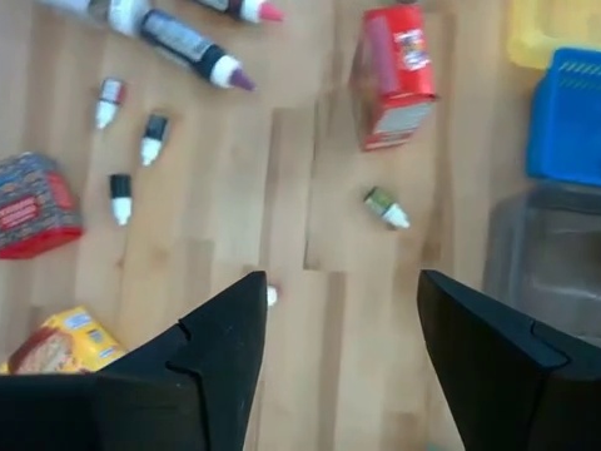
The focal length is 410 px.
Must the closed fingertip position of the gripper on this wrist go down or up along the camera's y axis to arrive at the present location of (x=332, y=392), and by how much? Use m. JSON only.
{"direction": "down", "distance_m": 0.141}

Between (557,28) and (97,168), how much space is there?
1.578 feet

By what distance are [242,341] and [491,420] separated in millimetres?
48

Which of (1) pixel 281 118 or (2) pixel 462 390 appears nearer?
(2) pixel 462 390

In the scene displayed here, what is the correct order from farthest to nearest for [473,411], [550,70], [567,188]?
[567,188]
[550,70]
[473,411]

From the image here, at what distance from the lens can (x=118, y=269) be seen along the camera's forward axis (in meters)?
0.402

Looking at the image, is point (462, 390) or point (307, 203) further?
point (307, 203)

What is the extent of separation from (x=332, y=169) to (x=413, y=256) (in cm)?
11.5

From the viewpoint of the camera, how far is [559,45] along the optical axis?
33.6 centimetres

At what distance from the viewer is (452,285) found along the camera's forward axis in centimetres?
9.4

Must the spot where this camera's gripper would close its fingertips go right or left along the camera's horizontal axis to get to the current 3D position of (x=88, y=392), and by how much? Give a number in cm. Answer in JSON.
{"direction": "left", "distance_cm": 3.2}

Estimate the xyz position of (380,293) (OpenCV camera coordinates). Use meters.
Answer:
(0.077, 0.065, 0.390)

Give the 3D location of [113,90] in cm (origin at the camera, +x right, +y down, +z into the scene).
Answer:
(-18.0, -13.0, 39.5)

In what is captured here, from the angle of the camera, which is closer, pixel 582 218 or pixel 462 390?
pixel 462 390

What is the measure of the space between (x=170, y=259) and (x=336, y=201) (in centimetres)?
17.1

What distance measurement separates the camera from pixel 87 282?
403 millimetres

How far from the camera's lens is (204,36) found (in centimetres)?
41.1

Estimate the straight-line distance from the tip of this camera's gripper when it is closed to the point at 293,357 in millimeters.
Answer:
303

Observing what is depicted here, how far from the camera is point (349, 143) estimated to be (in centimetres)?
39.9

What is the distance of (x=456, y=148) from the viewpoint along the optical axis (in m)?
0.394

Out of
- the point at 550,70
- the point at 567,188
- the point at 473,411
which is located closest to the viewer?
the point at 473,411

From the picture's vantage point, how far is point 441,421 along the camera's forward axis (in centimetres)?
38.1

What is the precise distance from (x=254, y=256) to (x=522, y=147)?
0.284 meters

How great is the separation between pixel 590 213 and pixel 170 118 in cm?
42.2

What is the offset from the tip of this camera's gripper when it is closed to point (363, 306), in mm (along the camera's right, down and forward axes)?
(47, 60, 281)

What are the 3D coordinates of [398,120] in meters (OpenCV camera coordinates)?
(0.075, -0.080, 0.310)

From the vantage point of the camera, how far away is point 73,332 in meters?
0.360
